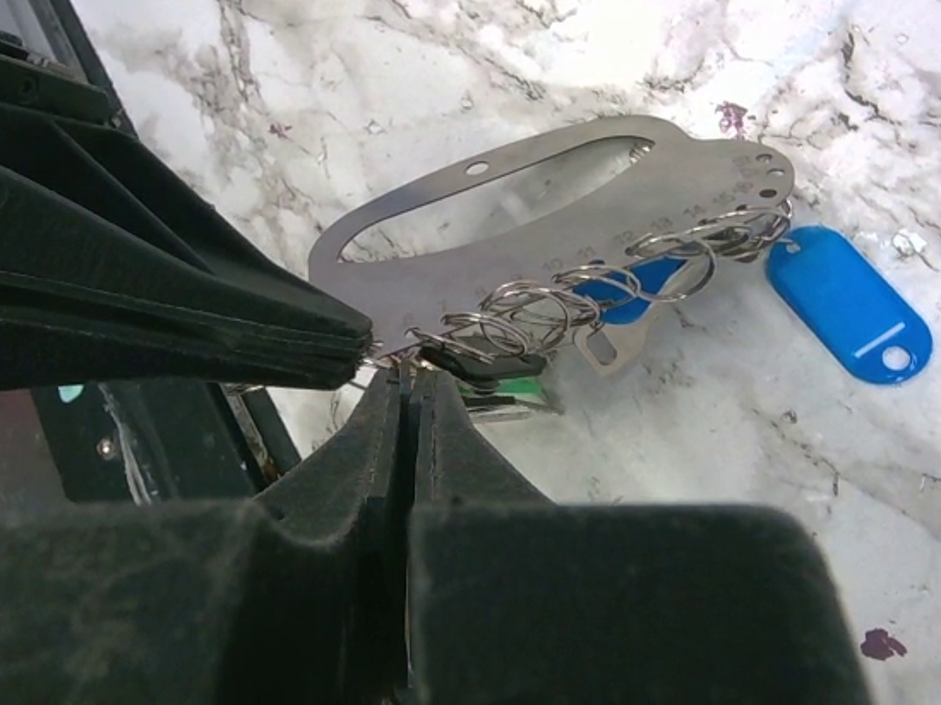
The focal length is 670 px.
**Before I go further, how long is the blue tag near (837, 292)?**
4.6 cm

**Do you know how wide the blue tag near (837, 292) is?**
2.2 cm

**Work out how far the blue tag near (837, 292) is from the metal plate near (688, 180).**
5.1 cm

